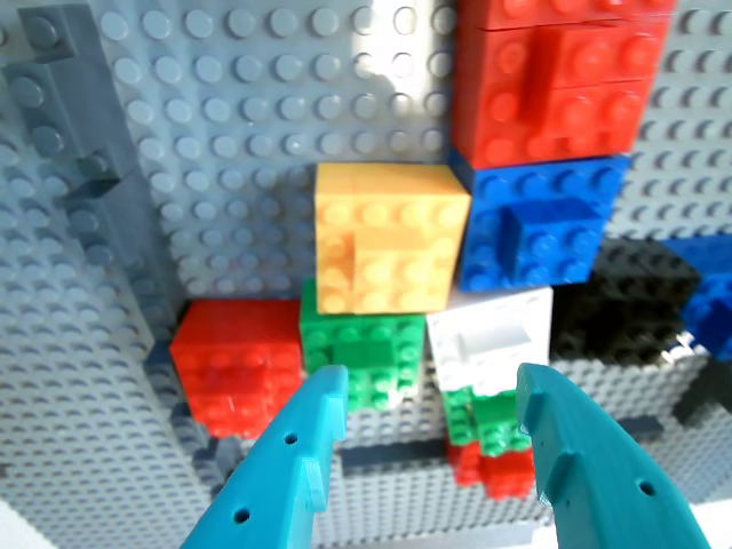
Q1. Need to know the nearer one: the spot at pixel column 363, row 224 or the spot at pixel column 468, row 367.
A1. The spot at pixel column 363, row 224

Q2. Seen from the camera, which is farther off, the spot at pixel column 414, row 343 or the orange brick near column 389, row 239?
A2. The spot at pixel column 414, row 343

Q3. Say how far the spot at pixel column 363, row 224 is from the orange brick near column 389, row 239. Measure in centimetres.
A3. 0.6 cm

